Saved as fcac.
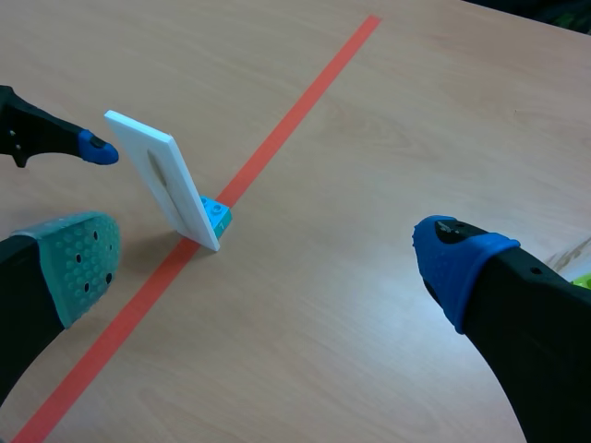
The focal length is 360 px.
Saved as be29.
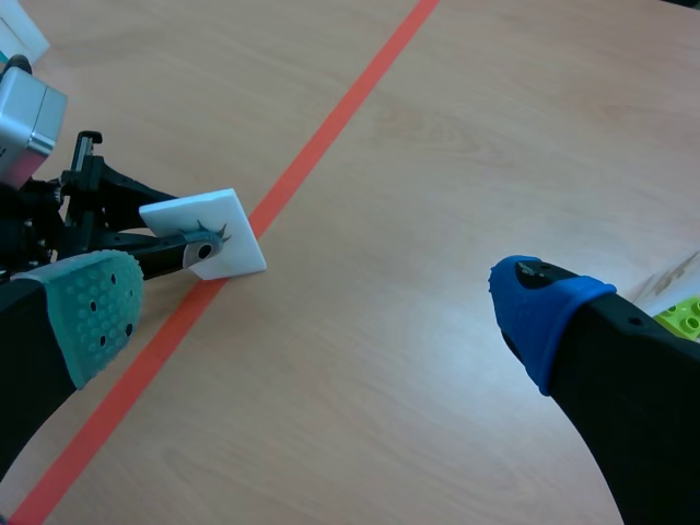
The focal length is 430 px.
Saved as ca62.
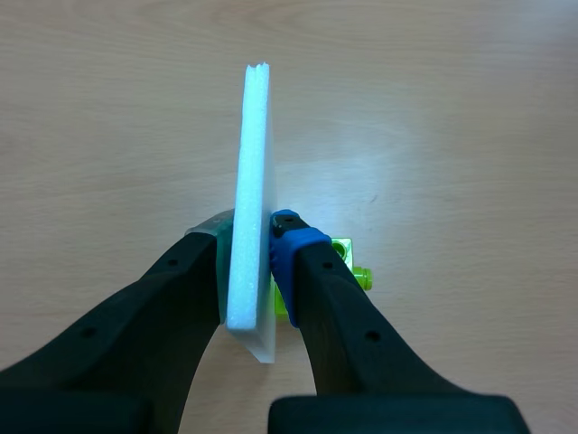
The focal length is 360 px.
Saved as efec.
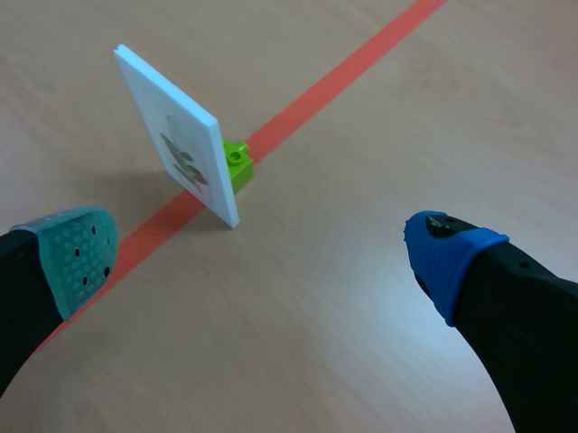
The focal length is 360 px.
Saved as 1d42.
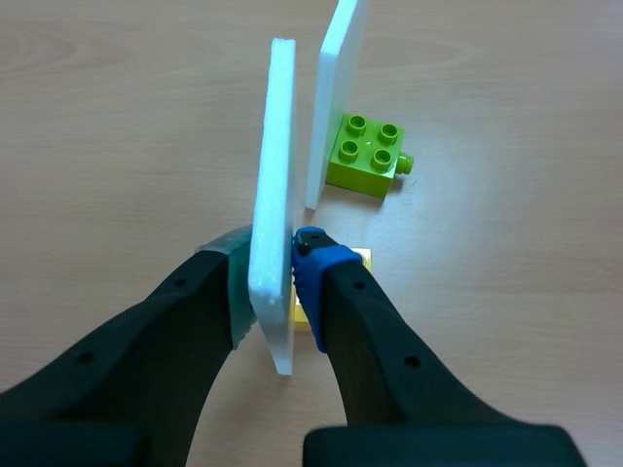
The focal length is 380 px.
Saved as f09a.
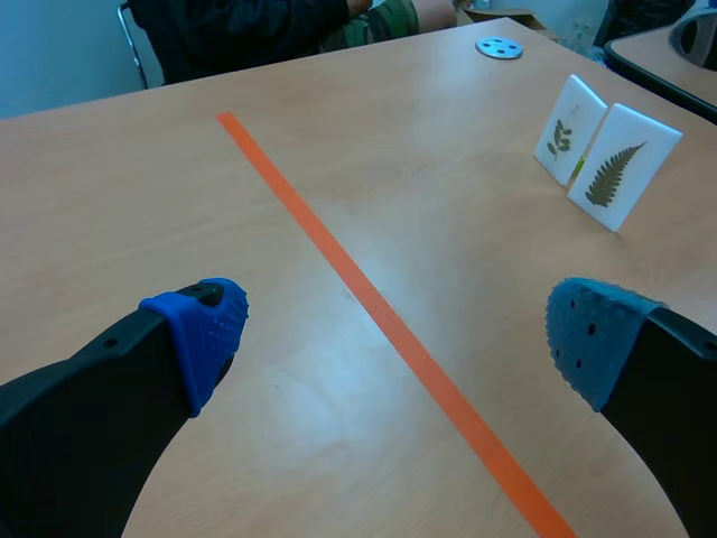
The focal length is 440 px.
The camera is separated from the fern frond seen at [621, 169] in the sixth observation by 42 cm.
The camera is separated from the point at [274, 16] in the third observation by 25 cm.
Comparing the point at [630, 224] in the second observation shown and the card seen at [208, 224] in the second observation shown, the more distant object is the point at [630, 224] in the second observation shown.
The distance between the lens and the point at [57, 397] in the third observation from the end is 19 cm.
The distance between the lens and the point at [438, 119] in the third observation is 22 cm.
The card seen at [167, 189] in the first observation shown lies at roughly 27 cm from the camera.
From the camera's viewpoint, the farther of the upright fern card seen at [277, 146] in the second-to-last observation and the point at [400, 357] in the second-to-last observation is the upright fern card seen at [277, 146] in the second-to-last observation.
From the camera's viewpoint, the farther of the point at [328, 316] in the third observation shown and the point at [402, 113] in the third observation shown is the point at [402, 113] in the third observation shown.
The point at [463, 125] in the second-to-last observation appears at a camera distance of 22 cm.
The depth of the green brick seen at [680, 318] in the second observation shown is 29 cm.
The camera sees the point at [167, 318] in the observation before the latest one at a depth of 7 cm.
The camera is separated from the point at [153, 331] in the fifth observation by 7 cm.
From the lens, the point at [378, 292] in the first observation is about 32 cm away.
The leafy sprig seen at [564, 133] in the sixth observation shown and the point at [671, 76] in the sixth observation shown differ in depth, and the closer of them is the leafy sprig seen at [564, 133] in the sixth observation shown.
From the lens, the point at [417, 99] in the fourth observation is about 28 cm away.
